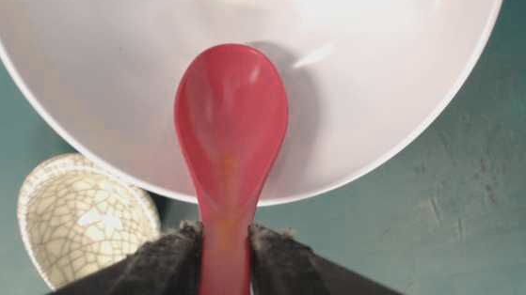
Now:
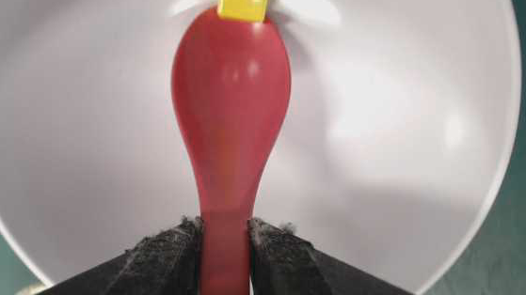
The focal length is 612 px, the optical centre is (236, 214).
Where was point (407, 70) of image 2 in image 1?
out of view
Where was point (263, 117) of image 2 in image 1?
moved
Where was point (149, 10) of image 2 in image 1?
out of view
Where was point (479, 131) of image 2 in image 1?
out of view
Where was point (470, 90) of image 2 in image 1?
out of view
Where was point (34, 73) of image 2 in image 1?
out of view
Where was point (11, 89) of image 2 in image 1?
out of view
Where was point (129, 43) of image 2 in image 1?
out of view
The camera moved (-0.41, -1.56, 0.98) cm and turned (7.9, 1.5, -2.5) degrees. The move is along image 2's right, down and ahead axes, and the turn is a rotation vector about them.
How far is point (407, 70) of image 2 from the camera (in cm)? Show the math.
In image 1: out of view, so can't triangulate
Estimated depth ≈ 19.6 cm
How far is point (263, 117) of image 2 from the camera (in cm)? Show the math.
In image 1: it moved, so can't triangulate
Estimated depth ≈ 18.3 cm
